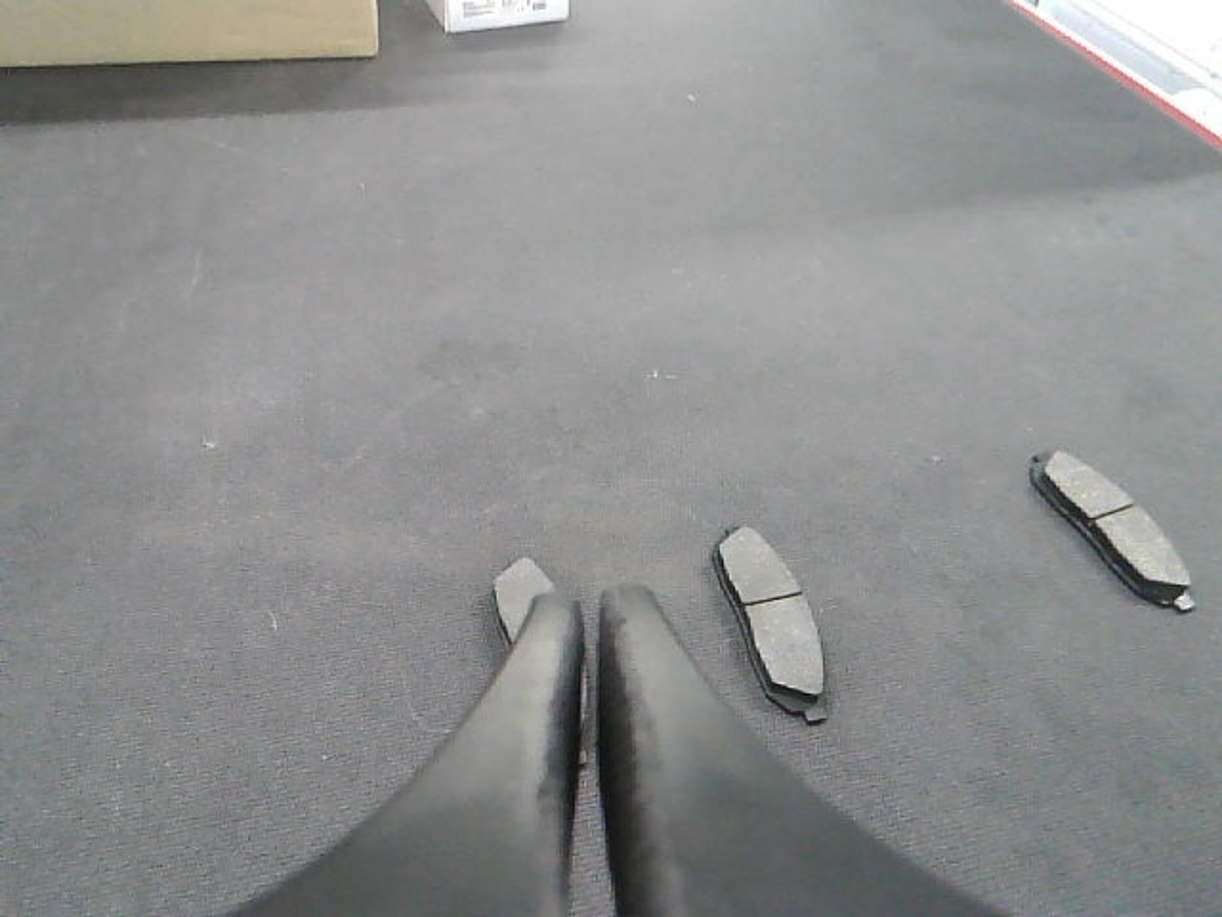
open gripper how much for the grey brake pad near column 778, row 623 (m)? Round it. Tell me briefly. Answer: About 0.04 m.
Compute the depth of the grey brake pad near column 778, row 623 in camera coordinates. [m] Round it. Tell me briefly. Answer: Looks like 0.47 m.
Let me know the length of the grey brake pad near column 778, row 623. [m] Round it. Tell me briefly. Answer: I'd say 0.11 m.
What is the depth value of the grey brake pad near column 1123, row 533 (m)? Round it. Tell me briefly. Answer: 0.52 m from the camera.
